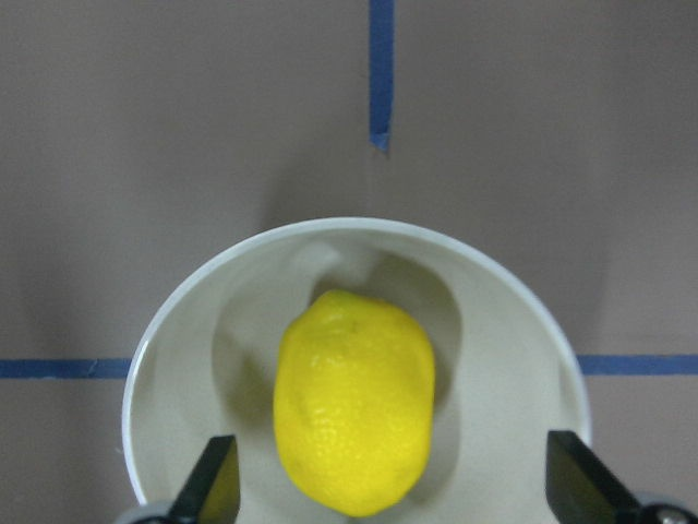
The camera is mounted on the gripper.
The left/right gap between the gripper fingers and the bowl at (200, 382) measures 3 in to the left.
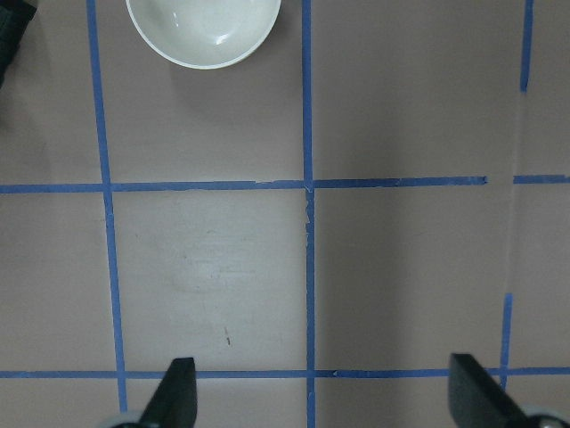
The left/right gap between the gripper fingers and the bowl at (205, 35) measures 4 in to the left.
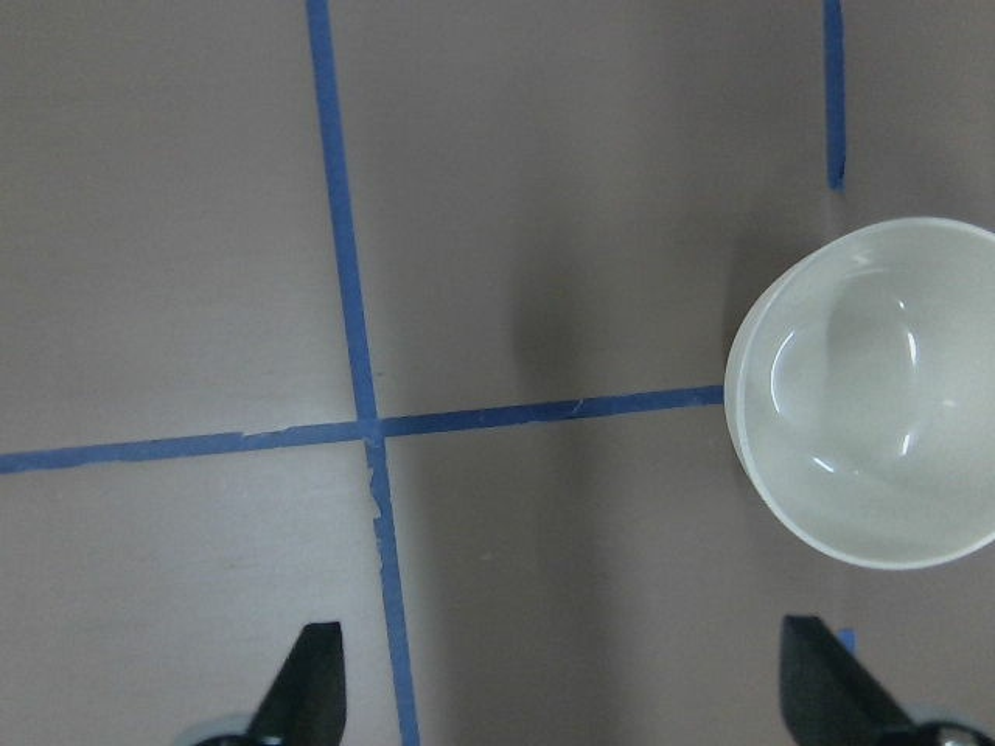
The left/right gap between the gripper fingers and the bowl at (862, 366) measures 7 in to the right.
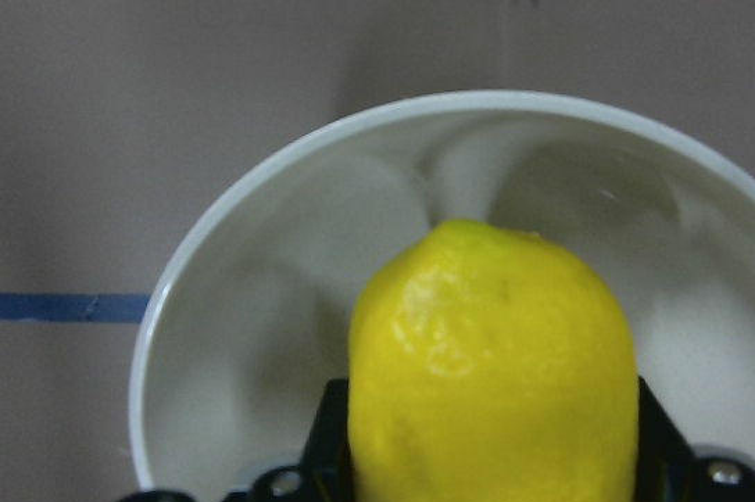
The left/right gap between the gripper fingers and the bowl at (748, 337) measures 3 in to the right.
